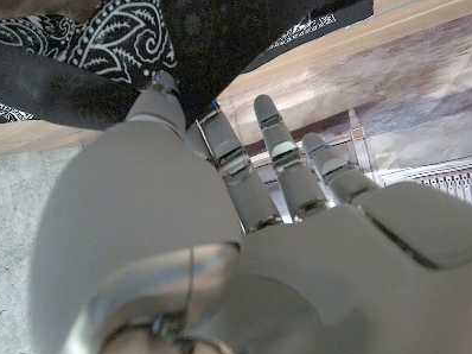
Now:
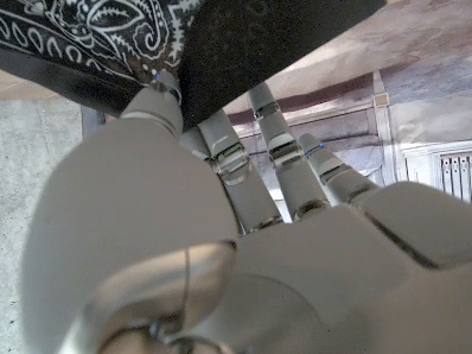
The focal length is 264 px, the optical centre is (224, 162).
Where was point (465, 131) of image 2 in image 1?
[431, 156]
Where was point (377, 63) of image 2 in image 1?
[351, 102]
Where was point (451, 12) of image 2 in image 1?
[406, 58]
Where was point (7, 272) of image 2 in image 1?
[16, 323]
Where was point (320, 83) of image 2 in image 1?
[304, 121]
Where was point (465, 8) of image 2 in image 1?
[417, 55]
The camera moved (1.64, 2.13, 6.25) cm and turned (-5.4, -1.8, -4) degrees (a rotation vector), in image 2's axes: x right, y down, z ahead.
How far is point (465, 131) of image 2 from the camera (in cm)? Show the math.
In image 1: (431, 156)
Lens distortion: small
Without the rotation = (431, 156) rotated by (5.4, 1.8, 4) degrees = (446, 146)
Disparity in x = 446 - 465 = -19 px
Pixels from centre = 446 - 224 = 222 px
Depth = (focal length * move right - pixels from centre * move ahead) / disparity = (264 * 1.64 - 222 * 6.25) / (-19) = (432.96 - 1387.5) / (-19) = -954.54 / (-19) = 50.2 cm
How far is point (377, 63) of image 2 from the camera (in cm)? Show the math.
In image 1: (351, 102)
Lens distortion: small, but non-square pixels can throw off triangulation
Depth by eye: about 56.4 cm
